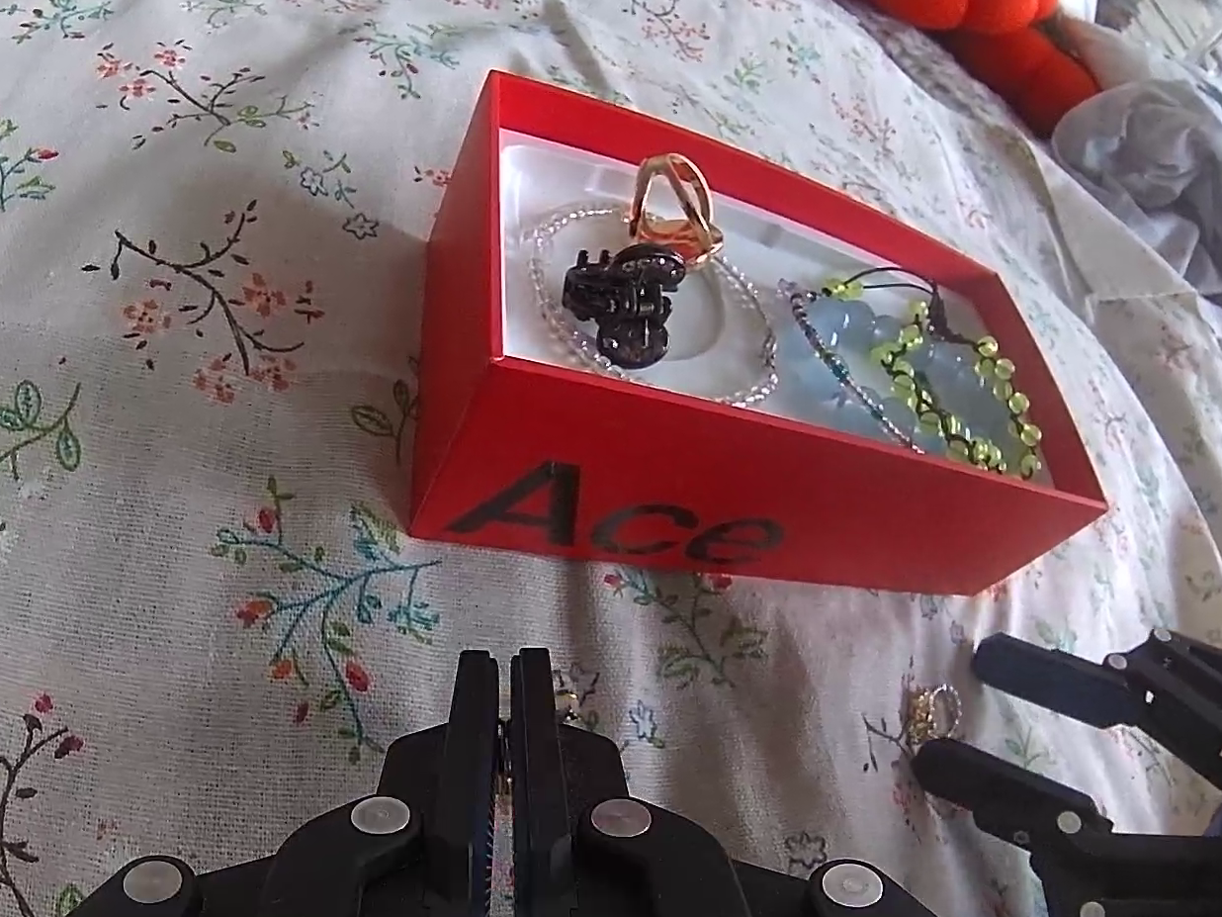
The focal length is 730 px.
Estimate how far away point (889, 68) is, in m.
0.44
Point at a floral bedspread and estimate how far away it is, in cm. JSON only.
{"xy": [98, 112], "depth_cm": 16.7}
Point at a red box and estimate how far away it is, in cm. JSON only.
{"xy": [532, 455], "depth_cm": 12.2}
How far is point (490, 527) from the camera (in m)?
0.14
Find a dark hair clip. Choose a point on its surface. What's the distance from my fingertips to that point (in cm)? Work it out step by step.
Where the fingertips would meet: at (514, 662), depth ≈ 13.1 cm
Dark hair clip: at (620, 290), depth ≈ 13.7 cm
Ahead = object depth - fingertip depth = 13.7 - 13.1 = 0.6 cm
Right of the fingertips ≈ 2.0 cm
Down from the fingertips ≈ -7.0 cm
Straight-line distance = √(ahead² + right² + down²) = √(0.6² + 2.0² + (-7.0)²) = 7.3 cm
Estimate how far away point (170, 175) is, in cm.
16.2
